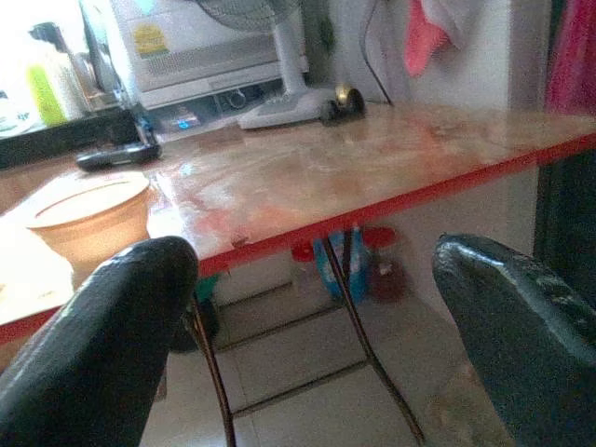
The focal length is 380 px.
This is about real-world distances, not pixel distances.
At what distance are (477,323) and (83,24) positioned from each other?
135.4cm

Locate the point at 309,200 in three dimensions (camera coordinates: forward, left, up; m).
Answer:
(0.441, -0.014, 0.021)

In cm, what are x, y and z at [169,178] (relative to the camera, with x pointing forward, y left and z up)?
(65.3, 22.2, 7.0)

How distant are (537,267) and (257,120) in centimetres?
83.9

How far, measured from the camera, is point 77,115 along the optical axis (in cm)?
116.5

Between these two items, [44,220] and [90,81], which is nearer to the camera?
[44,220]

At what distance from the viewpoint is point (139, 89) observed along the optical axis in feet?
3.372

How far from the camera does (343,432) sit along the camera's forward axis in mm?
836

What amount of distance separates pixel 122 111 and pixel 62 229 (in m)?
0.907

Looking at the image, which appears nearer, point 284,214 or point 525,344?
point 525,344

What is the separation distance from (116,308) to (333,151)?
555 millimetres

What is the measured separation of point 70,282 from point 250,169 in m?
0.306

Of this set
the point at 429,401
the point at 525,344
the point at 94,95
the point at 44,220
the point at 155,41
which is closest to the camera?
the point at 525,344

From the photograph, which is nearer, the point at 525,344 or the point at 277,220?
the point at 525,344

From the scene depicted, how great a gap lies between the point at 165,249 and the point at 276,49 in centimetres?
106.8

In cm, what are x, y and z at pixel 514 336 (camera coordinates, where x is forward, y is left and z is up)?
(7.0, -4.1, -2.2)

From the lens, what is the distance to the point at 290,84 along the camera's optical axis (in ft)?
3.460

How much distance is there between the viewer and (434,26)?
75.4 cm

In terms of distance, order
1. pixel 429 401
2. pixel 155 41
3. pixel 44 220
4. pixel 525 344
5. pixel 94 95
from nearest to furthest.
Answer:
pixel 525 344, pixel 44 220, pixel 429 401, pixel 155 41, pixel 94 95

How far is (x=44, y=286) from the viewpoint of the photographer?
367mm

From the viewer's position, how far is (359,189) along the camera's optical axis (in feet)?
1.442

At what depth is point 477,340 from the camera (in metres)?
0.082

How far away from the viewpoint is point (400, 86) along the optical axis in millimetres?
923
